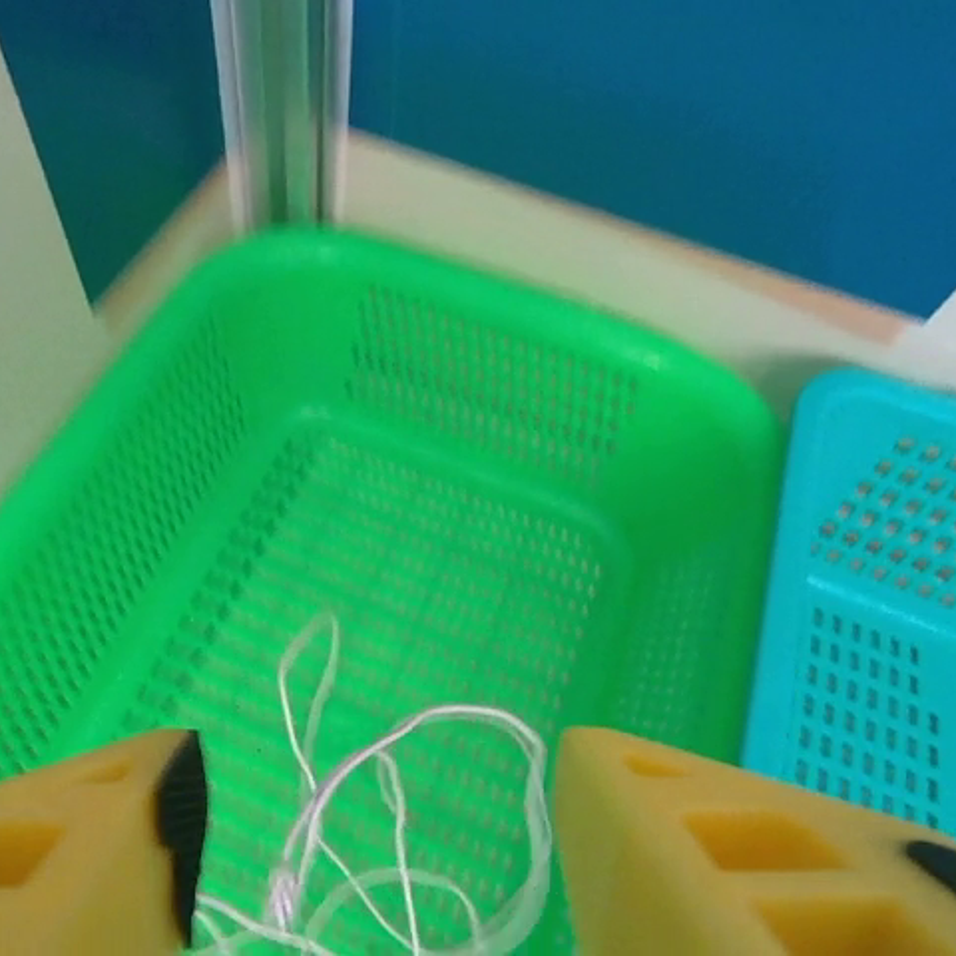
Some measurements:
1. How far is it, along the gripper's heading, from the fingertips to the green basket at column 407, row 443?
29.8 cm
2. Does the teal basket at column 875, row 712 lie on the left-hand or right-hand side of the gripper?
right
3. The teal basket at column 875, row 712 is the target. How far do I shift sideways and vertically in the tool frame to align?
22.2 cm to the right; 16.9 cm down
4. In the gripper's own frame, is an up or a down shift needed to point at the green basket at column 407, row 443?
down
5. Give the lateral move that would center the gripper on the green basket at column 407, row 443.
1.7 cm to the right
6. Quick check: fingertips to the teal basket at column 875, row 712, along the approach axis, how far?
19.5 cm
